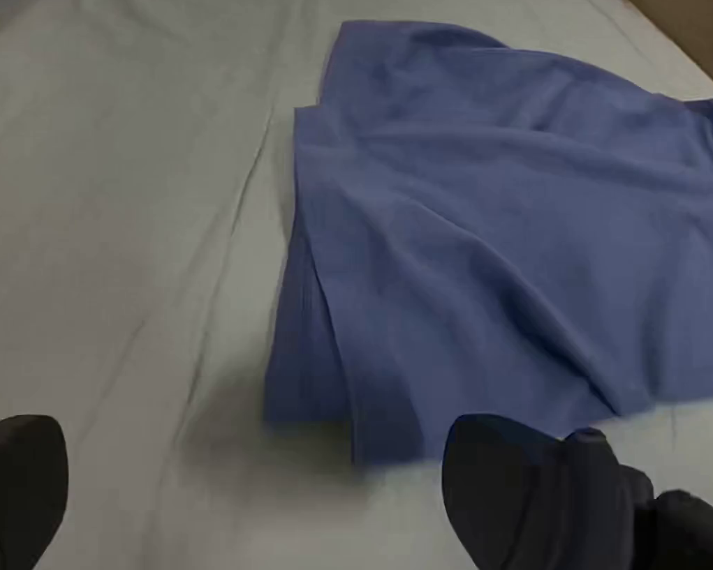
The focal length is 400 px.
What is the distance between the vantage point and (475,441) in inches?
3.77

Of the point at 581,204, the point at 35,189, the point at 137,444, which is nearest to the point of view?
the point at 137,444

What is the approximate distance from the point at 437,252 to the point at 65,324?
0.17m

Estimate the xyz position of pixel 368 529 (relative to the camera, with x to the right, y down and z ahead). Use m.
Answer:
(0.009, 0.084, 0.123)

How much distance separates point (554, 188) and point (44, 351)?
0.27 m

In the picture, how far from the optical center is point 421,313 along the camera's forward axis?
0.548 ft

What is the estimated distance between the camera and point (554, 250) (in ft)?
0.64

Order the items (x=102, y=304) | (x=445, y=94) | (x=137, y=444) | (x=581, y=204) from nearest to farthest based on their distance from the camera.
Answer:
(x=137, y=444)
(x=102, y=304)
(x=581, y=204)
(x=445, y=94)

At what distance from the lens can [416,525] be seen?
0.13 m

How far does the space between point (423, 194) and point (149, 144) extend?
6.06 inches

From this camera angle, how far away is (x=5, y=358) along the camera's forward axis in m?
0.12

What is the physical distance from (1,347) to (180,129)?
15.5 centimetres

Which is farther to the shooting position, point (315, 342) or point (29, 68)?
point (29, 68)

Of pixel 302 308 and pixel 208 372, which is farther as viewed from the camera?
pixel 302 308

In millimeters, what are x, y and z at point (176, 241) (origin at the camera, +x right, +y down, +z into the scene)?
(-80, -19, 164)

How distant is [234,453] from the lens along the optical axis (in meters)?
0.13

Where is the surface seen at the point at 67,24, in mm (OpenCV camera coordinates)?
(-284, -272, 270)

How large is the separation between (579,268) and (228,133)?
0.20 m

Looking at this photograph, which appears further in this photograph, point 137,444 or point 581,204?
point 581,204

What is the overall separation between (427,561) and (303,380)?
0.08 m

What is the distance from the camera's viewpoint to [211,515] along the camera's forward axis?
0.12 metres

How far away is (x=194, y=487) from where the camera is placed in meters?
0.12

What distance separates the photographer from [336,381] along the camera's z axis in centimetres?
14.8
